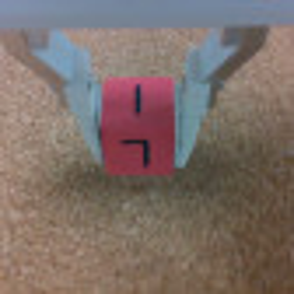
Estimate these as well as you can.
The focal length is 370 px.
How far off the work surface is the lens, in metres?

Approx. 0.176 metres.

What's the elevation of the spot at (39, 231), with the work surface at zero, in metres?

Approx. 0.000 metres.

